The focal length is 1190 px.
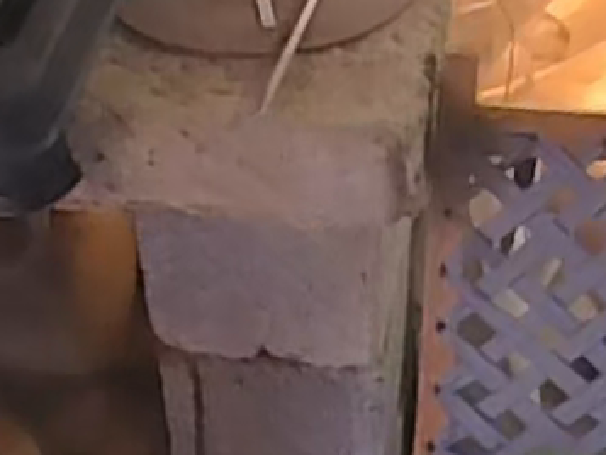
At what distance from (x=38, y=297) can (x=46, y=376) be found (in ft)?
0.34

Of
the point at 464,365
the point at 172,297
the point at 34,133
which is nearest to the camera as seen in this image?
the point at 34,133

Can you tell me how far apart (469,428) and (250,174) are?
20.1cm

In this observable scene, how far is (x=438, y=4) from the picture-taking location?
2.424ft

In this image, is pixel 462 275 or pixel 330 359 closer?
pixel 462 275

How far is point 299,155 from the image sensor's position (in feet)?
2.08

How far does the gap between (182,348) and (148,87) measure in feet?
0.85

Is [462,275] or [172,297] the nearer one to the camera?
[462,275]

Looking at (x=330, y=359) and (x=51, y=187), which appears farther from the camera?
(x=330, y=359)

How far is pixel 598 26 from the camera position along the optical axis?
1177mm

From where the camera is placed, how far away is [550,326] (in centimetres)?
68.5

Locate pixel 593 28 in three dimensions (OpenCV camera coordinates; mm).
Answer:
(284, -195, 1177)

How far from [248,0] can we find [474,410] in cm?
28.1

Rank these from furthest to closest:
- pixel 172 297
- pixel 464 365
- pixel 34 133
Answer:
pixel 172 297 > pixel 464 365 > pixel 34 133

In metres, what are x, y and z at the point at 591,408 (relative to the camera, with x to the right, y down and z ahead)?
(0.169, 0.105, 0.688)

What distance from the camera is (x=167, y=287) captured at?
0.83 m

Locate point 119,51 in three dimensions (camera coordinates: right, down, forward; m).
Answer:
(-0.105, -0.101, 0.698)

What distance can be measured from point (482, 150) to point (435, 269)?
7.3 cm

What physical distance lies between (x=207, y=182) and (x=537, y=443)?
24.6 centimetres

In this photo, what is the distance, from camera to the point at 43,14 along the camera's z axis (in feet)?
2.14

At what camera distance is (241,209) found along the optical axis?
660mm

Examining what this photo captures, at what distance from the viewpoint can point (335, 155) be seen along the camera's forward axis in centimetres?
63.0

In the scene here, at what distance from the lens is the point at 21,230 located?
1.15m
